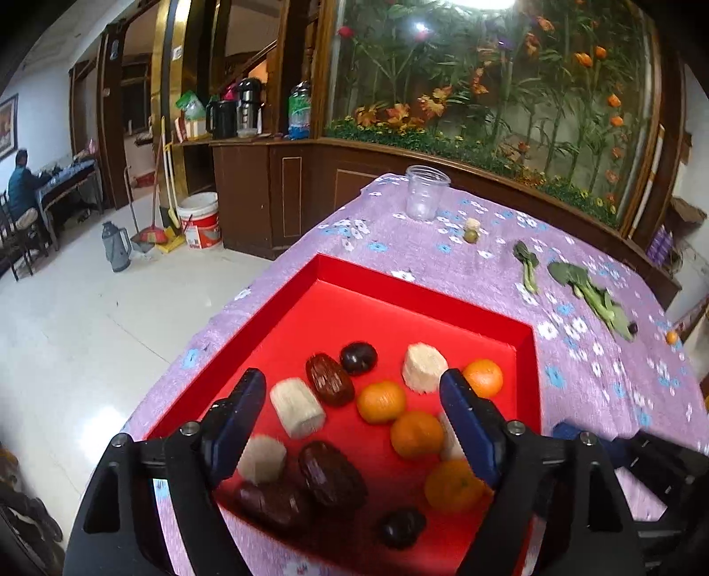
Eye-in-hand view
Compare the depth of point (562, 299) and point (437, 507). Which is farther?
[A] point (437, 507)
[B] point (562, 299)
B
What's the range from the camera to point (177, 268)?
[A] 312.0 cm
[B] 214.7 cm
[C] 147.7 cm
C
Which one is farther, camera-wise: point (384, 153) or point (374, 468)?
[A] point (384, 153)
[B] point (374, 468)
A
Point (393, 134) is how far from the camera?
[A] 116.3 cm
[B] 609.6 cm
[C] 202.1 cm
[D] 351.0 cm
A
